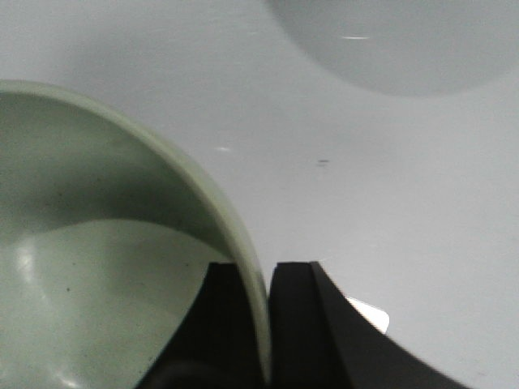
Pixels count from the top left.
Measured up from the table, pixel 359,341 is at 0.146 m.
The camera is 0.226 m above the table.
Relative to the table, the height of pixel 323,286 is 0.125 m.
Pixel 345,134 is 0.000 m above the table.
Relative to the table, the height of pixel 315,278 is 0.121 m.
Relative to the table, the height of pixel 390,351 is 0.148 m.
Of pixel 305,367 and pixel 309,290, pixel 305,367 is higher.
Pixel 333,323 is 0.141 m above the table.
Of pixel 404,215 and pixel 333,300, pixel 333,300 is higher.
